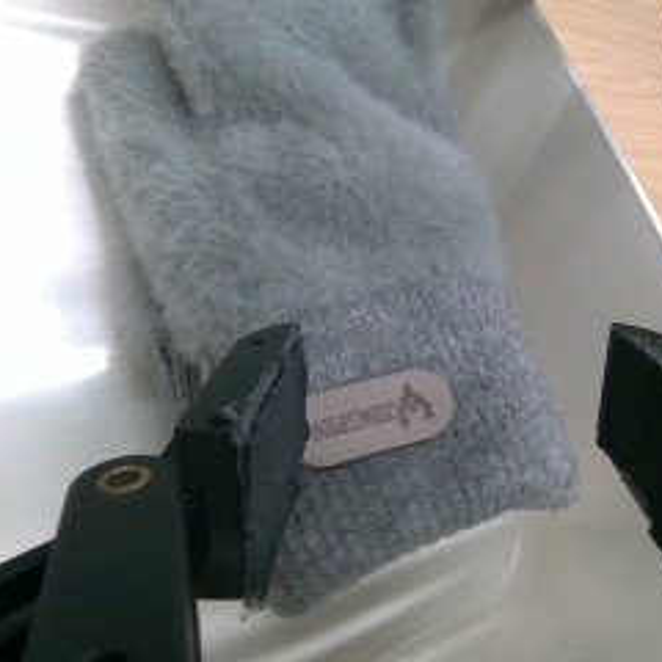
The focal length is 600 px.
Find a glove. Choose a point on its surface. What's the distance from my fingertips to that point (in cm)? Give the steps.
Where the fingertips would meet: pixel (454, 370), depth ~ 11.4 cm
Glove: pixel (291, 191), depth ~ 16.6 cm
Forward = object depth - fingertip depth = 16.6 - 11.4 = 5.2 cm
Right of the fingertips ~ -4.1 cm
Down from the fingertips ~ -4.6 cm
Total distance = sqrt(forward**2 + right**2 + down**2) = sqrt(5.2**2 + (-4.1)**2 + (-4.6)**2) = 8.1 cm
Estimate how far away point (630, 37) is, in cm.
49.0
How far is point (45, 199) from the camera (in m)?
0.188
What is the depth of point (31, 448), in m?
0.158
